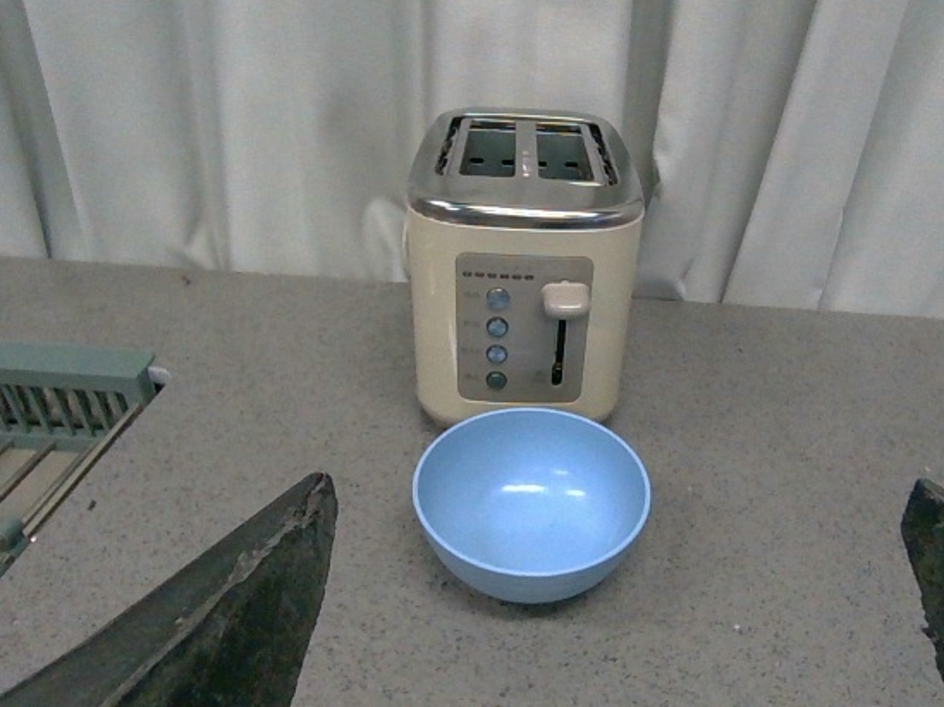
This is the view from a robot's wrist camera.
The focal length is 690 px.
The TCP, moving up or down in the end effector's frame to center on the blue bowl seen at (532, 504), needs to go 23.2 cm down.
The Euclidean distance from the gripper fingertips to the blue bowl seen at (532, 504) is 35.5 cm.
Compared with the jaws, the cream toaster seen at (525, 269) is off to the left.
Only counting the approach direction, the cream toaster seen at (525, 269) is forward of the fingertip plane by 31.9 cm.
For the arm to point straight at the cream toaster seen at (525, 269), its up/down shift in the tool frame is 8.9 cm down.
